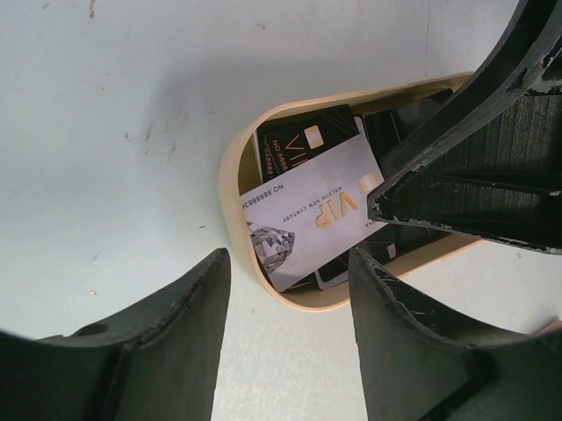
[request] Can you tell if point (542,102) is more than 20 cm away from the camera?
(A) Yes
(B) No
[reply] (B)
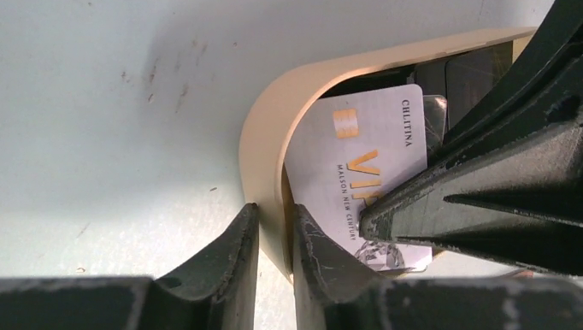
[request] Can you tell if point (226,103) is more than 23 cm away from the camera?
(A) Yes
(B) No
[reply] (B)
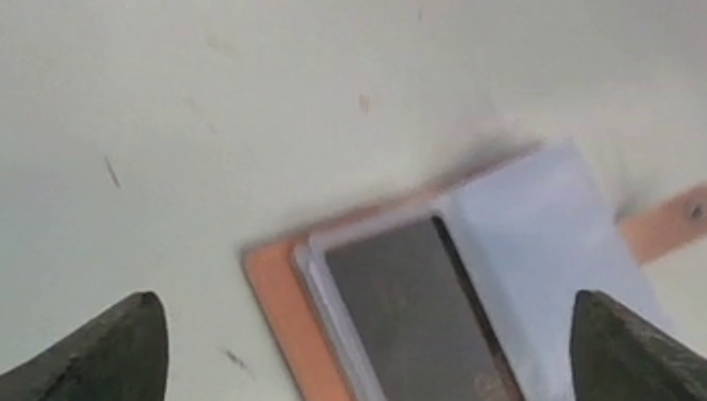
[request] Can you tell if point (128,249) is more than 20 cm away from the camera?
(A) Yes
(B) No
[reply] (A)
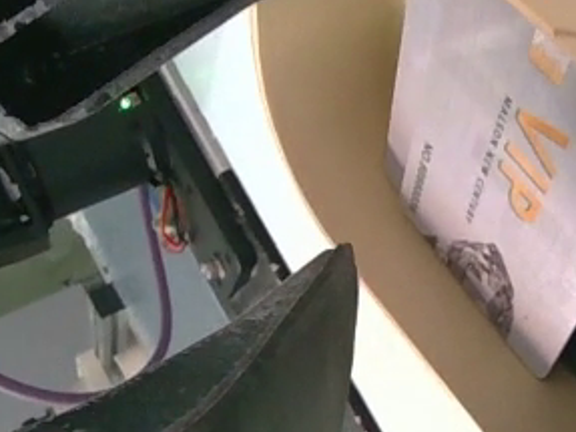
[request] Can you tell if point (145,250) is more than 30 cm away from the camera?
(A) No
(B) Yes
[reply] (B)
